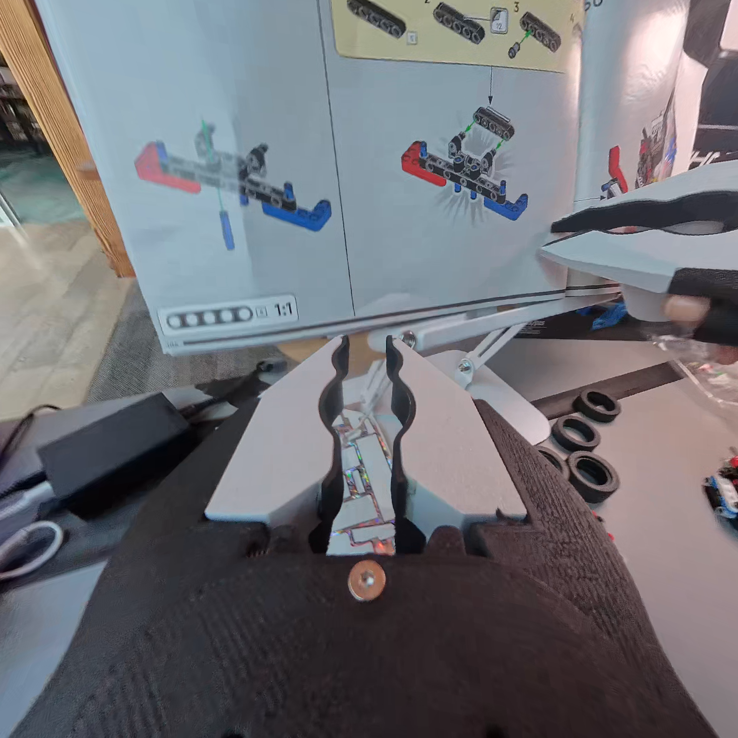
If you measured from the camera, would the surface at column 721, row 177 or the surface at column 635, row 135 be closer? Answer: The surface at column 721, row 177.
Tell me by how much the surface at column 60, row 226 is farther from the camera than the surface at column 291, row 306. Answer in cm. Answer: Approx. 253.0 cm.
I'm trying to figure out if the surface at column 492, row 446 or the surface at column 398, row 248 is closer to the camera. Which? Answer: The surface at column 492, row 446.
What's the spatial distance between the surface at column 79, row 275 and the surface at column 291, row 306 in cm? Answer: Approx. 264.6 cm.
Compute the depth of the surface at column 79, row 275 in camera coordinates. Answer in cm. Answer: Approx. 199.0 cm.
If you measured straight from the surface at column 492, row 446 to the surface at column 721, row 177 with a ruler, what would you get in cm? Answer: Approx. 17.9 cm.
